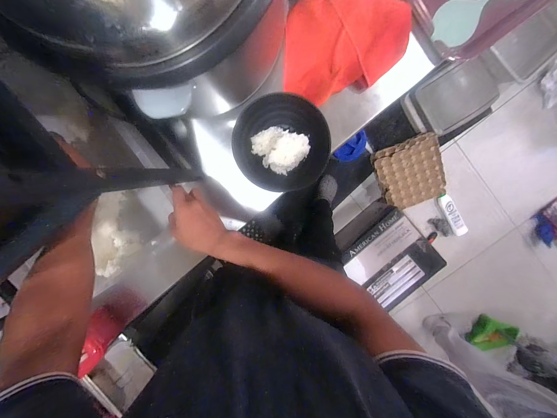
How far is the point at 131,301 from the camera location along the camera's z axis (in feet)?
1.90

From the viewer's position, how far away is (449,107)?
1.15 meters

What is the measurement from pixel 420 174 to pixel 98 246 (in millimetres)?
1264

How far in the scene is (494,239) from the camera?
132.7 centimetres

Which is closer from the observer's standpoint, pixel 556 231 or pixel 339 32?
pixel 339 32

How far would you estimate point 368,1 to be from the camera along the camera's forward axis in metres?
0.42

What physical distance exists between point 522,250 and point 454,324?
0.54 metres

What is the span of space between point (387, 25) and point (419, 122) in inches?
36.59

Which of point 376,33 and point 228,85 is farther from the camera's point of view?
point 228,85

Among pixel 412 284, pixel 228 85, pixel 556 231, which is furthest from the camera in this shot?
pixel 556 231

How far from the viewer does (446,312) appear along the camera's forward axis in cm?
135.1

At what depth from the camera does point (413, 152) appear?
1.13 meters

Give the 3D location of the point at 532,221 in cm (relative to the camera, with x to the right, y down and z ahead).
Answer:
(132.5, 6.4, 125.0)

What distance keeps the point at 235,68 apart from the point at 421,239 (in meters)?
1.02

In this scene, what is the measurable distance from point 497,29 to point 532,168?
1.12 metres

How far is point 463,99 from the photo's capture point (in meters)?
1.13

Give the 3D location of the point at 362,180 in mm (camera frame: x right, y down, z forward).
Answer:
(455, -152, 1290)

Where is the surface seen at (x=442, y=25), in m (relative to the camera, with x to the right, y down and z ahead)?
(0.358, -0.401, 0.523)

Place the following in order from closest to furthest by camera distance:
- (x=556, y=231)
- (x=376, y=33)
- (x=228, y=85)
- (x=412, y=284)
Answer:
1. (x=376, y=33)
2. (x=228, y=85)
3. (x=412, y=284)
4. (x=556, y=231)

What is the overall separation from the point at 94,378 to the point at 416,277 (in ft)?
3.95

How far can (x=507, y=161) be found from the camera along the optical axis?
129.4cm

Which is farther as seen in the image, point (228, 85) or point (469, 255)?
point (469, 255)

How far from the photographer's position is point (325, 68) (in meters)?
0.49
